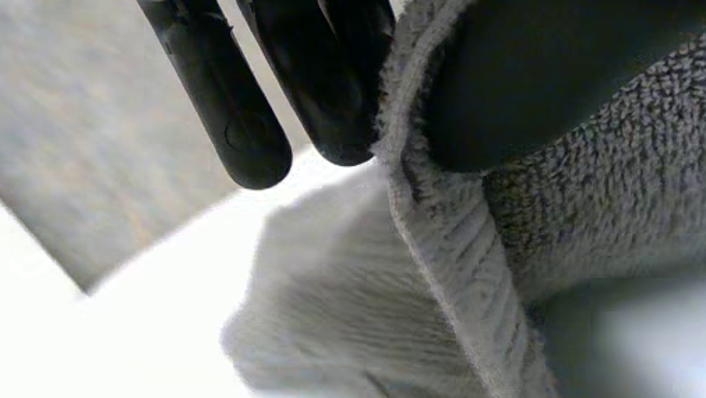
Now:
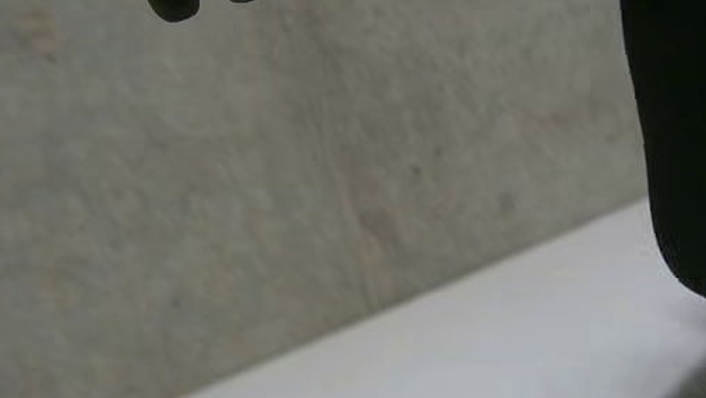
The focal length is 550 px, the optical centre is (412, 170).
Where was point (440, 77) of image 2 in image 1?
out of view
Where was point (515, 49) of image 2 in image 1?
out of view
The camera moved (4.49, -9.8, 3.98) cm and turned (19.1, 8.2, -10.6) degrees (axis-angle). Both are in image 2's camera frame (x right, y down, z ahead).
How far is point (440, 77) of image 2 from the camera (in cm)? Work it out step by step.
Match in image 1: out of view, so can't triangulate
Depth by eye: about 70.2 cm
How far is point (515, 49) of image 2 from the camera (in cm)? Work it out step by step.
Match in image 1: out of view, so can't triangulate
Depth by eye: about 74.6 cm
